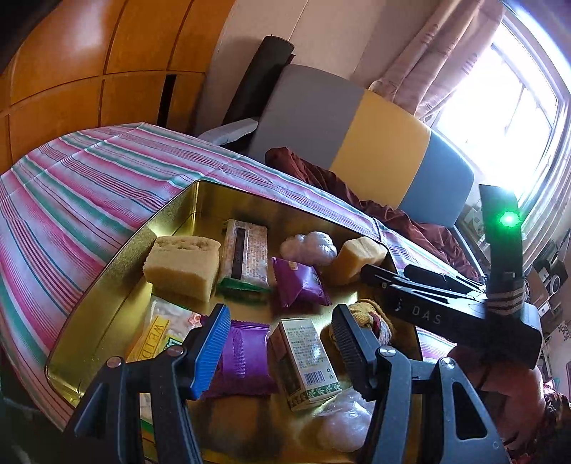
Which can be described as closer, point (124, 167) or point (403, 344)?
point (403, 344)

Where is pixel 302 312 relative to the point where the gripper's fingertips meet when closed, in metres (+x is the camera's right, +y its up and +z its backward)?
(0.023, -0.032, -0.094)

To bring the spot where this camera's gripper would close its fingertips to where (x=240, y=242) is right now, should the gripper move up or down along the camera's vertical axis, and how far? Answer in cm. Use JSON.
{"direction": "up", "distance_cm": 4.3}

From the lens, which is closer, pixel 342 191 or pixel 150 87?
pixel 342 191

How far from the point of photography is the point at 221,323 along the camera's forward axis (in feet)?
0.34

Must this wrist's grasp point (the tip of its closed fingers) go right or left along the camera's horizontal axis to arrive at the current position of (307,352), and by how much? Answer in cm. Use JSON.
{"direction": "right", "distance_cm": 2.0}

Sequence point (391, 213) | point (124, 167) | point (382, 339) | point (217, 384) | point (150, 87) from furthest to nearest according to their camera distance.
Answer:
1. point (150, 87)
2. point (391, 213)
3. point (124, 167)
4. point (382, 339)
5. point (217, 384)

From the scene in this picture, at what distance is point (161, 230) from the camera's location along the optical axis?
208 millimetres

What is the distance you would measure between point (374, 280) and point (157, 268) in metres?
0.18

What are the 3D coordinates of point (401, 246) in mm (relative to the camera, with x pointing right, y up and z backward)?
(260, 7, -423)

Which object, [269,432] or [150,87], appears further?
[150,87]

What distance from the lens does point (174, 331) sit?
0.14 m

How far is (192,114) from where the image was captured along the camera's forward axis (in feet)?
3.46

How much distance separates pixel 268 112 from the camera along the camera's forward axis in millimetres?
843

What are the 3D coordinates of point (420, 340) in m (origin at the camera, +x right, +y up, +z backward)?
(0.197, -0.128, -0.244)

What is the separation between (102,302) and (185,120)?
1254mm

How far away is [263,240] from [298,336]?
0.13 metres

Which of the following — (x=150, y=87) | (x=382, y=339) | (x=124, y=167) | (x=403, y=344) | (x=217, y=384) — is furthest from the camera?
(x=150, y=87)

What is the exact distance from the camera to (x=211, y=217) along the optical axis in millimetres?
285

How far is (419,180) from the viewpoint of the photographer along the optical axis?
848 mm

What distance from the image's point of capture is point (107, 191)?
0.25 meters

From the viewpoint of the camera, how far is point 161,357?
68 millimetres

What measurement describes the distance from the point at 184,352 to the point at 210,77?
1.45m

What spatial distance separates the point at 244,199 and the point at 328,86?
854 mm

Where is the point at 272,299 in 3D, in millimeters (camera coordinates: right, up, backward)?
(-9, -52, -225)

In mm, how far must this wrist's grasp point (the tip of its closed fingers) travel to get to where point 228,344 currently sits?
44

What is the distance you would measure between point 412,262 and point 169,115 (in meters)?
1.18
